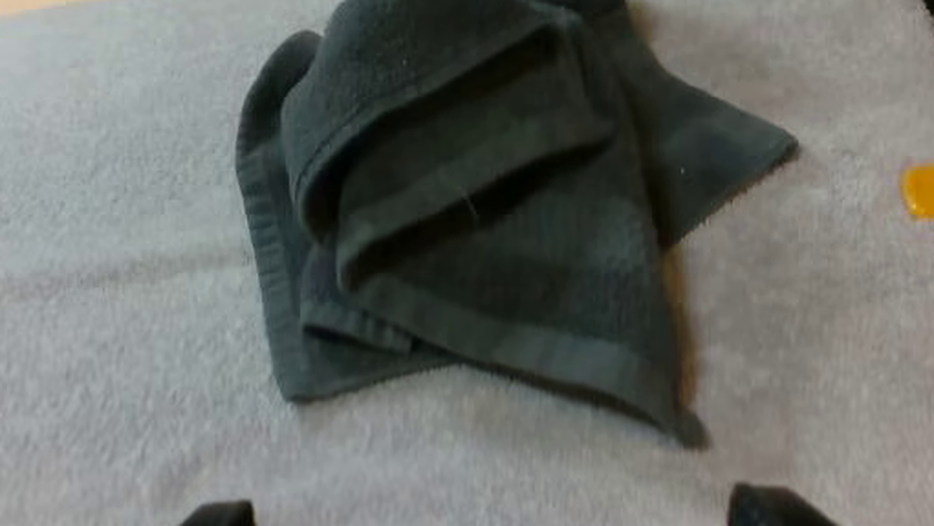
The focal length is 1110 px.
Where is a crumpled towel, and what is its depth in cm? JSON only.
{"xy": [473, 165], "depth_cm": 43.4}
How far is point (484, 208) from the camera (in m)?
0.440
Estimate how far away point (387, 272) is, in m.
0.433
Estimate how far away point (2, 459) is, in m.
0.456
